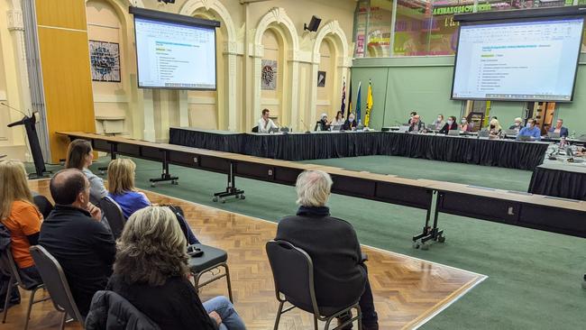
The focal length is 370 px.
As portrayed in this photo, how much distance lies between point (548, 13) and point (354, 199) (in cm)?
774

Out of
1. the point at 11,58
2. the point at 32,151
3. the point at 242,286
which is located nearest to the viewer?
the point at 242,286

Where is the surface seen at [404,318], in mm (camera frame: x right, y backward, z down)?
(769, -2588, 1061)

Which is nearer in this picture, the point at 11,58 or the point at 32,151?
the point at 32,151

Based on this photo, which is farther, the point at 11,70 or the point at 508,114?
the point at 508,114

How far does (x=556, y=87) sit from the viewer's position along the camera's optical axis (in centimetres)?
984

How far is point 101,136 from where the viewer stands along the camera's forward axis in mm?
7113

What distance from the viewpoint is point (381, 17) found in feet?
45.1

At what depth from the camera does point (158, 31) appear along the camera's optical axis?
8.93 meters

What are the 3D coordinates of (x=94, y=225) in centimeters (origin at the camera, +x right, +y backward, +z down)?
(-96, -181, 29)

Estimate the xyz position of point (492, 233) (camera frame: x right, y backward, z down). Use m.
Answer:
(2.39, -4.49, 0.83)

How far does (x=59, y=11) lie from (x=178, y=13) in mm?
2994

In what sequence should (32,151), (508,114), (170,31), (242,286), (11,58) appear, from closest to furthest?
(242,286) < (32,151) < (11,58) < (170,31) < (508,114)

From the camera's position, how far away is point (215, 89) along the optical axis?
10.3 meters

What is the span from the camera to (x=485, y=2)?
11.7 metres

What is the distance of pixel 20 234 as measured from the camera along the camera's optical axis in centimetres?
214

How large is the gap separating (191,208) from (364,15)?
11.8 m

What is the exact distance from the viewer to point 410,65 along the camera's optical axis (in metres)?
12.9

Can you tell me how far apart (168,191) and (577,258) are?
5328 millimetres

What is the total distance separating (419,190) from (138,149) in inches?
191

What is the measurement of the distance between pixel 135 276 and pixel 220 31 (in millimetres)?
10433

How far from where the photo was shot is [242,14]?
11.0 metres

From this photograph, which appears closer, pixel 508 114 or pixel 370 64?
pixel 508 114
